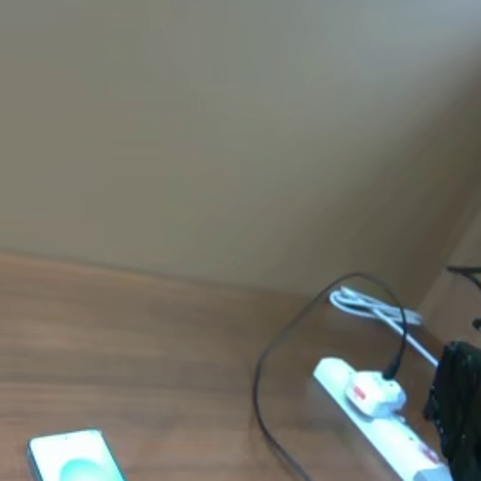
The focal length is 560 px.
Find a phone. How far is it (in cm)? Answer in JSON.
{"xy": [71, 456], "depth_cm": 44.5}
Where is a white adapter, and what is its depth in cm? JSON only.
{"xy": [374, 393], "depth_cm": 64.4}
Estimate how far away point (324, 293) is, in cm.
97.1
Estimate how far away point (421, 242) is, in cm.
101.2
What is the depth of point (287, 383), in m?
0.68
